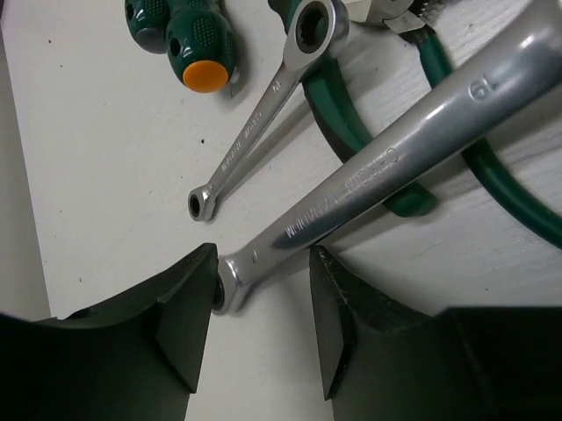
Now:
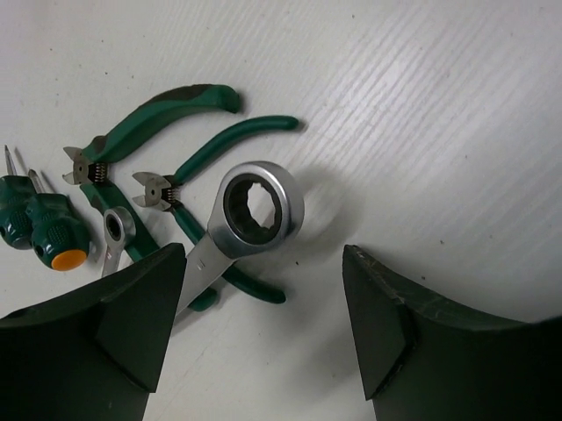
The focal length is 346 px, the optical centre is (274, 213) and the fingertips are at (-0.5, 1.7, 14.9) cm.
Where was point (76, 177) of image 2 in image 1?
out of view
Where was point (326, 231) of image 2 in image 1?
out of view
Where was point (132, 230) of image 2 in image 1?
[337, 44]
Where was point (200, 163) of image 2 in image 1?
out of view
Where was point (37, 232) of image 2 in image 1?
[179, 20]
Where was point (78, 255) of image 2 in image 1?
[218, 75]
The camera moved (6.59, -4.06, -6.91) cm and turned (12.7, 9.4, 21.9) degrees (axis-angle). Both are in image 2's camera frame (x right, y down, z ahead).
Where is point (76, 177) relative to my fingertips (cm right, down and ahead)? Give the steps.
In image 1: out of view, so can't triangulate
Estimated depth ≈ 23.2 cm
Right of the camera ≈ -13.4 cm
Down from the camera ≈ -2.5 cm
From the fingertips = (right, down, depth) - fingertips = (-13.4, -2.5, 23.2) - (-0.5, 1.7, 14.9) = (-12.9, -4.2, 8.3) cm
If I closed now, would that point be between the fingertips? no
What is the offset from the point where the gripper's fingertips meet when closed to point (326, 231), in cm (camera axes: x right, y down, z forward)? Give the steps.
In image 1: out of view, so can't triangulate
Estimated depth ≈ 15.7 cm
Right of the camera = (x - centre x) · depth / focal length = (326 - 274) · 15.7 / 346 = 2.4 cm
Down from the camera = (y - centre y) · depth / focal length = (231 - 213) · 15.7 / 346 = 0.8 cm
From the fingertips = (right, down, depth) - fingertips = (2.4, 0.8, 15.7) - (-0.5, 1.7, 14.9) = (2.9, -0.9, 0.8) cm
If I closed now, would that point be between the fingertips? maybe
